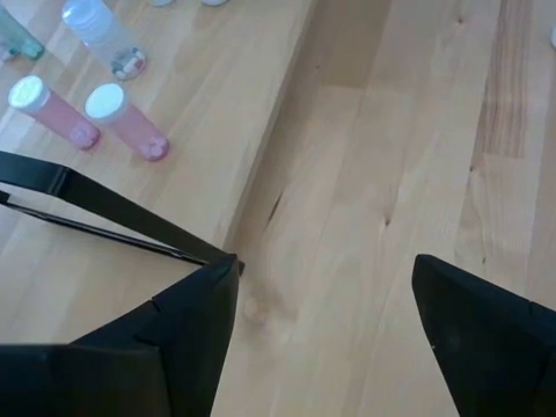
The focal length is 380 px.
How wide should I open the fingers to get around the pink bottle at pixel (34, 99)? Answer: about 2.3 centimetres
